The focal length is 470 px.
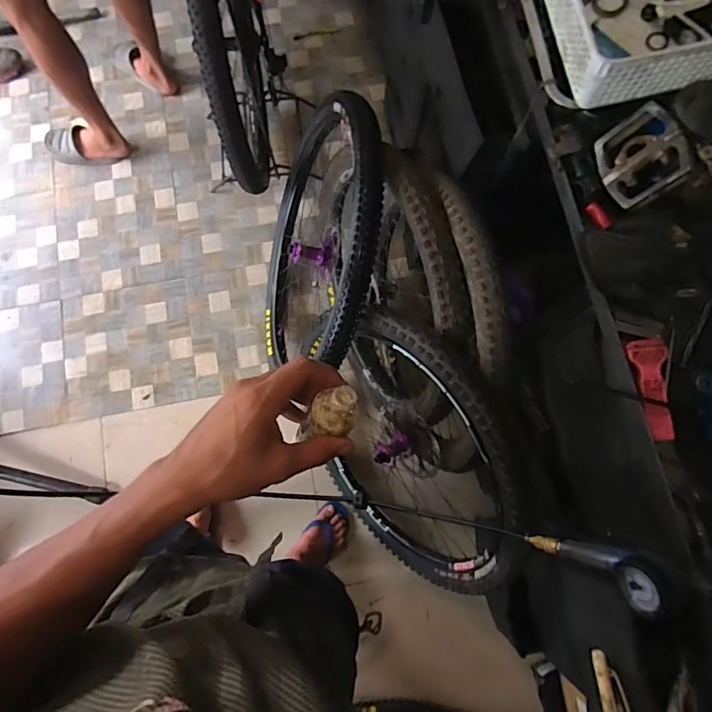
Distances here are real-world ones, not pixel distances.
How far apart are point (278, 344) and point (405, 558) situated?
2.178ft

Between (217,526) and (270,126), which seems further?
(270,126)

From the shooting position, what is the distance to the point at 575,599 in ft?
2.288

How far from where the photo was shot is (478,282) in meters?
0.806

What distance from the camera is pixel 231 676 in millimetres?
325

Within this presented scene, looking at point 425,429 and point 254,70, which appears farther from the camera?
point 254,70

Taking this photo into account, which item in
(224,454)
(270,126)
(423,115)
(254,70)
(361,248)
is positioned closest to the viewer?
(224,454)

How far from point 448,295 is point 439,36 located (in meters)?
0.486

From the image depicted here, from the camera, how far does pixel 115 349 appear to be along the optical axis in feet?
4.753

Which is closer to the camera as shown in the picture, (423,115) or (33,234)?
(423,115)

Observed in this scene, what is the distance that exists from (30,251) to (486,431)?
5.046ft

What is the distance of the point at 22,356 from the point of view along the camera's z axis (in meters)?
1.441

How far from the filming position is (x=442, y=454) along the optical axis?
106.6 centimetres

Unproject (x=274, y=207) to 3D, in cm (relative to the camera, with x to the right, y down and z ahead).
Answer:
(-26.9, -49.0, 155.0)

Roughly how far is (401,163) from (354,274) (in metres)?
0.234

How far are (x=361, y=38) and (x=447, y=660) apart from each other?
207.5 cm

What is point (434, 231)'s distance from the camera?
0.838 m

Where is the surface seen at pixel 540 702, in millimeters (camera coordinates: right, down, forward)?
(471, 884, 1218)

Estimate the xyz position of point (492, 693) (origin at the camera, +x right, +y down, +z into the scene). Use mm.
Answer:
(359, 887, 1251)

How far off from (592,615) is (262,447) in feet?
1.872

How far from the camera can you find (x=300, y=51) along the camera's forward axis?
5.470 feet

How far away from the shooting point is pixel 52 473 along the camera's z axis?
4.406 ft

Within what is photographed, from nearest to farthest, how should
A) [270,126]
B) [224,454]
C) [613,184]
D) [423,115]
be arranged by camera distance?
[224,454], [613,184], [423,115], [270,126]
